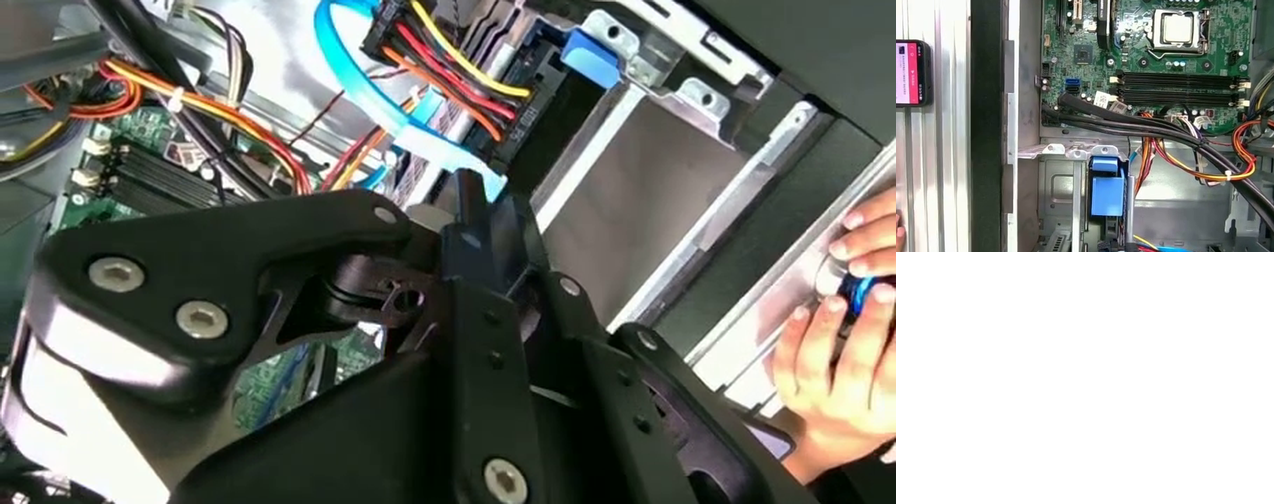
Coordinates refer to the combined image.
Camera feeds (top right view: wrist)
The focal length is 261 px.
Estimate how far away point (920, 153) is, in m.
0.332
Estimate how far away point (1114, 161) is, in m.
0.172
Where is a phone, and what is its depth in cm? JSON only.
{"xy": [909, 74], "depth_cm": 31.0}
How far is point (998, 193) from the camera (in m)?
0.158
